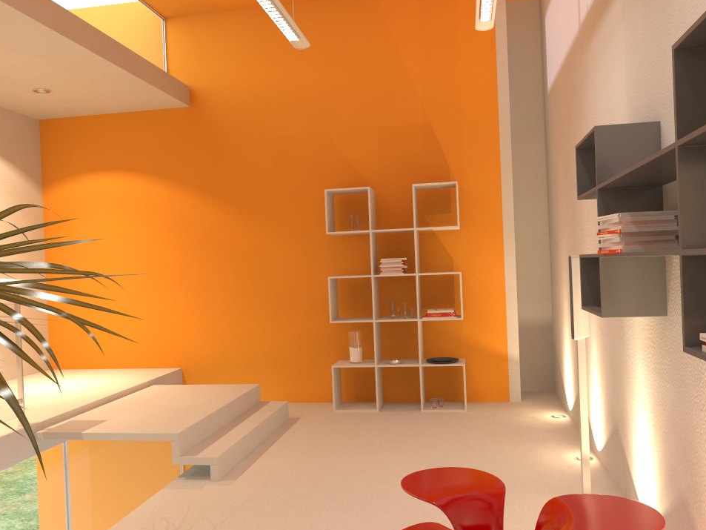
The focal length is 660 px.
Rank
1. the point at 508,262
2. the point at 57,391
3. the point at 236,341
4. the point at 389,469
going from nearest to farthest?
the point at 389,469 < the point at 57,391 < the point at 508,262 < the point at 236,341

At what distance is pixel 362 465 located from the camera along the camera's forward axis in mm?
4304

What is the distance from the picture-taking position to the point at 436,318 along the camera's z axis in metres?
5.74

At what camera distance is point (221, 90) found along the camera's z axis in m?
6.47

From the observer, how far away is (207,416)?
459 centimetres

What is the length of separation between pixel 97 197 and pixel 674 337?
574 centimetres

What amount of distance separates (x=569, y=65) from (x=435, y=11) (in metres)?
1.80

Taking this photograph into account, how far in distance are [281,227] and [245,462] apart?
2.57 metres

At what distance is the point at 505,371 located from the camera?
238 inches

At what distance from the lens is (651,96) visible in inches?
109

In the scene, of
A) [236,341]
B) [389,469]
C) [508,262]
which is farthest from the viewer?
[236,341]

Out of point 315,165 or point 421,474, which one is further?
point 315,165

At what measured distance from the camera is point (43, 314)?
6743 millimetres

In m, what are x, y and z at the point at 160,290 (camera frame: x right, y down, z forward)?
(-1.94, 0.26, 6.60)

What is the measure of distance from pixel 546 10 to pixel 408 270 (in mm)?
2634

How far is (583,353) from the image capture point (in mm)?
3509

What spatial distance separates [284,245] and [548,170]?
260 centimetres

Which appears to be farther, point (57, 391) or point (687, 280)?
point (57, 391)

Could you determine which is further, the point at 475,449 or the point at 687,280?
the point at 475,449

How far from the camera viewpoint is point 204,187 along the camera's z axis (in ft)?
21.4

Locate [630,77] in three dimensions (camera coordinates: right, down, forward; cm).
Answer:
(130, -88, 309)

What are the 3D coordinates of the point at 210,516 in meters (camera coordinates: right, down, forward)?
(-0.77, 1.35, 3.51)

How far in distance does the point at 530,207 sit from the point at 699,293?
16.1ft
